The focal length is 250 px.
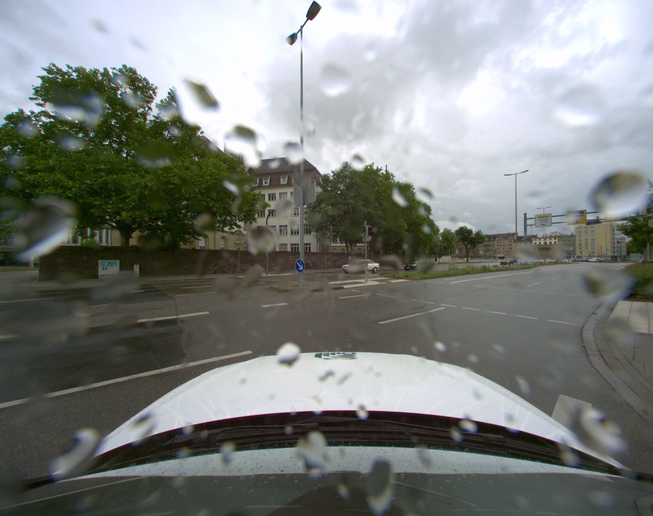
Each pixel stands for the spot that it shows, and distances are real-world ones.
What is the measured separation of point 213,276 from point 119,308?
50.2 feet

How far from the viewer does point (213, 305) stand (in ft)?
24.7

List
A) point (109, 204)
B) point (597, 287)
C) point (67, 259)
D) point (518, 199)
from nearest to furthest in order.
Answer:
point (597, 287) < point (109, 204) < point (67, 259) < point (518, 199)

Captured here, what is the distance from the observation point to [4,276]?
19.0 metres

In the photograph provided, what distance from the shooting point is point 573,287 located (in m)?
12.3

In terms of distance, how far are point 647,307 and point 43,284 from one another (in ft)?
88.7

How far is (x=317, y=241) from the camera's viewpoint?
46.8 metres

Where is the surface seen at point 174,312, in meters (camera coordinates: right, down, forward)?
(-3.91, 1.38, 6.69)

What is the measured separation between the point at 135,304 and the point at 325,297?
570cm

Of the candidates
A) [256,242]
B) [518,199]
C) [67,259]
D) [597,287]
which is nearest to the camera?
[597,287]

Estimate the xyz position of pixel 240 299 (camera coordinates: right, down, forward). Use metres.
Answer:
(-2.79, 1.34, 8.43)

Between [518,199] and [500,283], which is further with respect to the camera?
[518,199]

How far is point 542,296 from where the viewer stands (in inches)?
375

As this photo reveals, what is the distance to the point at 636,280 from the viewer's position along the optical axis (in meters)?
8.98

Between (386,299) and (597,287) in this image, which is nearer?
(386,299)

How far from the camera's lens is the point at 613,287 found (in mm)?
9432

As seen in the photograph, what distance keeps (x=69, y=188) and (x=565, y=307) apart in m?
23.3

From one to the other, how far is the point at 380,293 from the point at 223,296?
597 centimetres

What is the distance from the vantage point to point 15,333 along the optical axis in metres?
4.83

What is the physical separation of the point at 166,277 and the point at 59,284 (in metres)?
5.66

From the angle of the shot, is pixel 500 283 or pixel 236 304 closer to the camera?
pixel 236 304

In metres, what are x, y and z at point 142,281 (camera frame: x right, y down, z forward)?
(-12.58, 1.57, 17.78)

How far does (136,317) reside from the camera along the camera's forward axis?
20.2 ft
